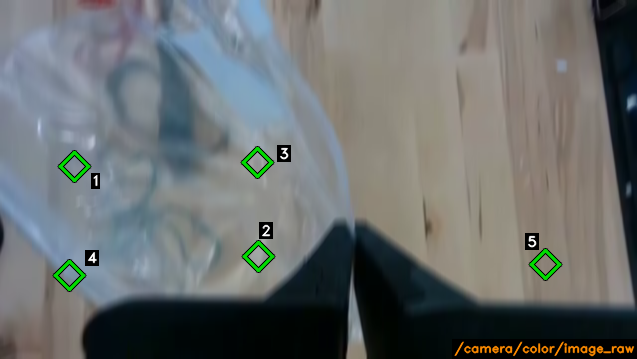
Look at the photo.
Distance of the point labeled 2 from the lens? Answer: About 323 millimeters from the camera.
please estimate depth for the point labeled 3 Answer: Estimated at 332 millimeters.
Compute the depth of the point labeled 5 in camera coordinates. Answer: The point labeled 5 sits about 301 millimeters away.
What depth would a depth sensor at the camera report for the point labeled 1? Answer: I'd say 347 millimeters.
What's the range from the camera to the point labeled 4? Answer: Maybe 335 millimeters.
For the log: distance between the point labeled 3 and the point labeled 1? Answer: It comes to 203 millimeters.
